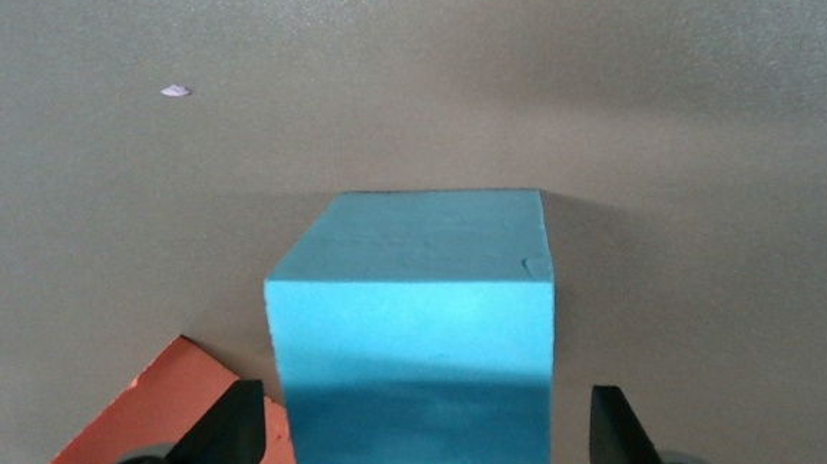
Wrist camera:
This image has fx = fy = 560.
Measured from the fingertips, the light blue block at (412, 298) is 64 mm away.
